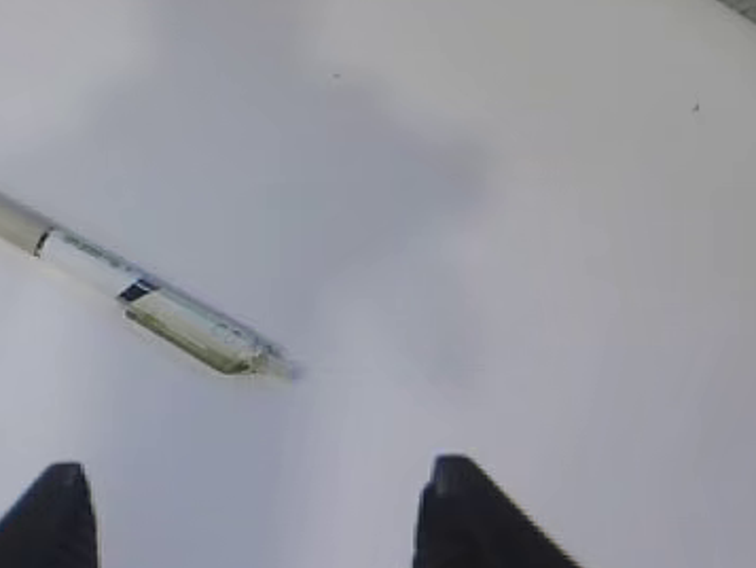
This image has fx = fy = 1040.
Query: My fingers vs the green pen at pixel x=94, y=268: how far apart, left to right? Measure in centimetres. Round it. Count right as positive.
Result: -5
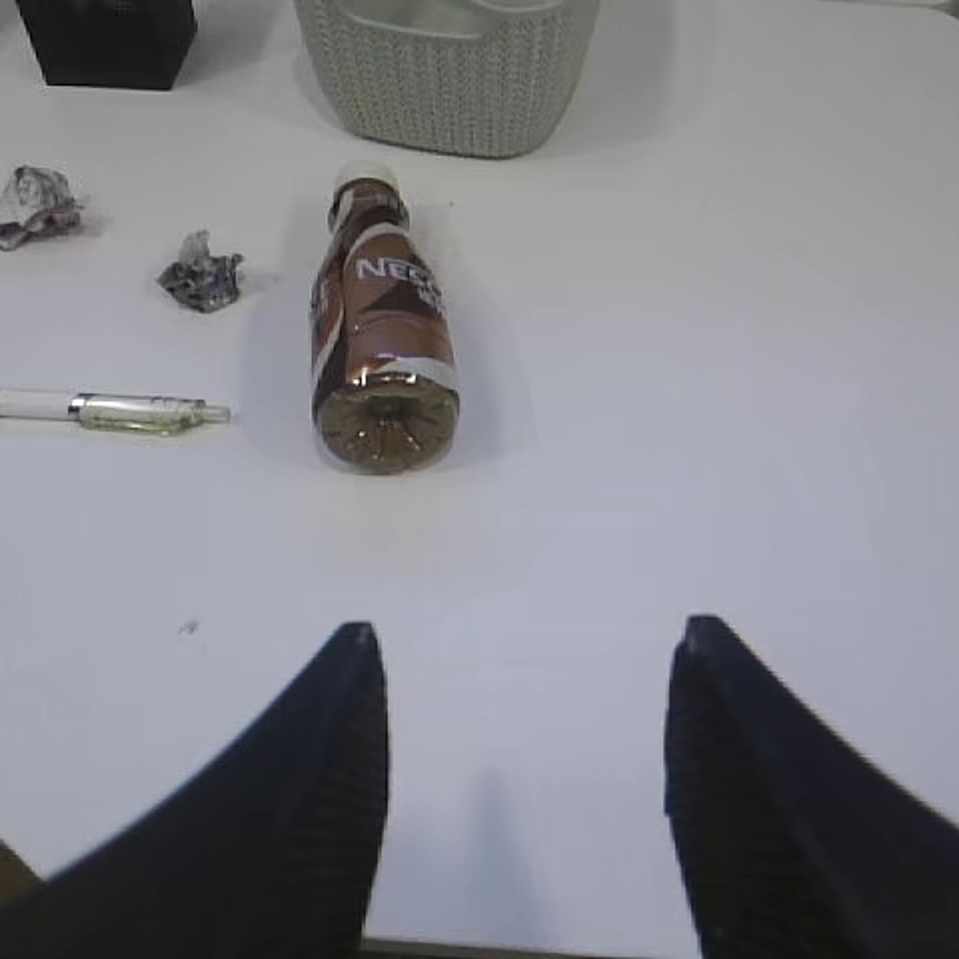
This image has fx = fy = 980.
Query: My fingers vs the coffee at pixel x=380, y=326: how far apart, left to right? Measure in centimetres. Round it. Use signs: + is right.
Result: -5
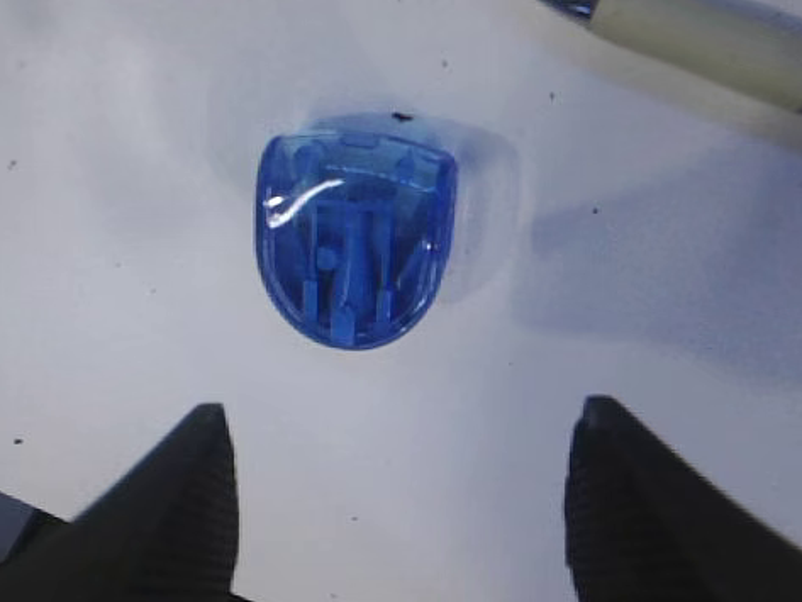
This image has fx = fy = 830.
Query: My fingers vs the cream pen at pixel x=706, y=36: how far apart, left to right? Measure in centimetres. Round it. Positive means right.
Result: 5
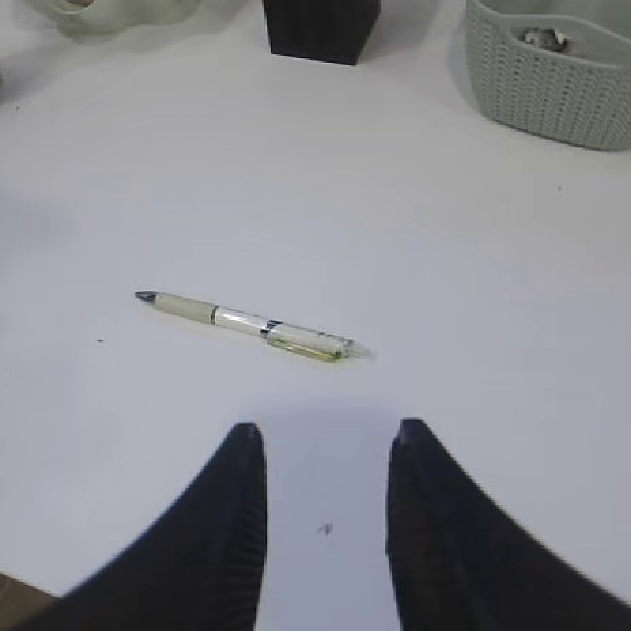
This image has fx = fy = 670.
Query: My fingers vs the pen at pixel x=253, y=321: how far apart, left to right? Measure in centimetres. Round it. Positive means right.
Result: -4
